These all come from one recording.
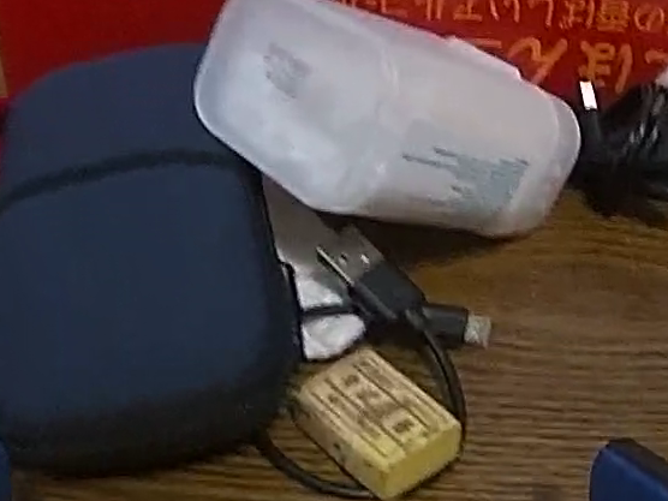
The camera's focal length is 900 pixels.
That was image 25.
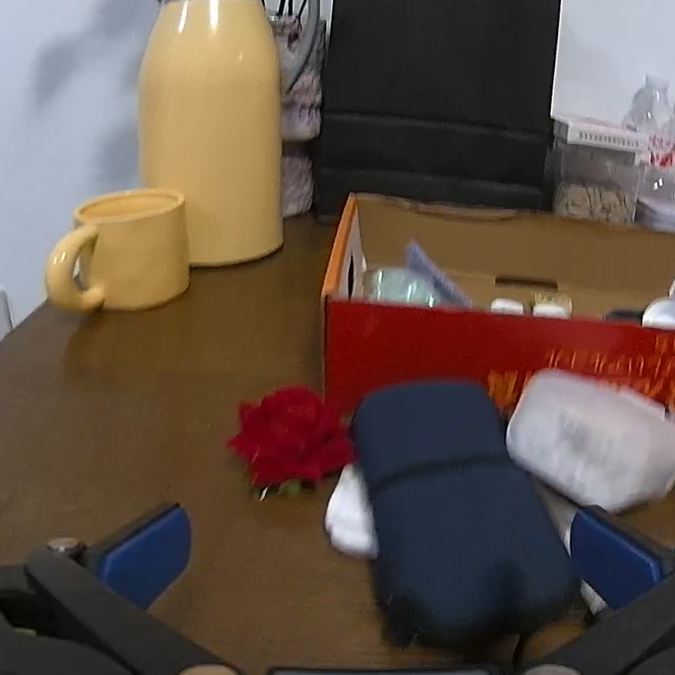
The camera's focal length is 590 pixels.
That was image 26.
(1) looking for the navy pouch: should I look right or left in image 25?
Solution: left
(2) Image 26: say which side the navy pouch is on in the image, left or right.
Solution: right
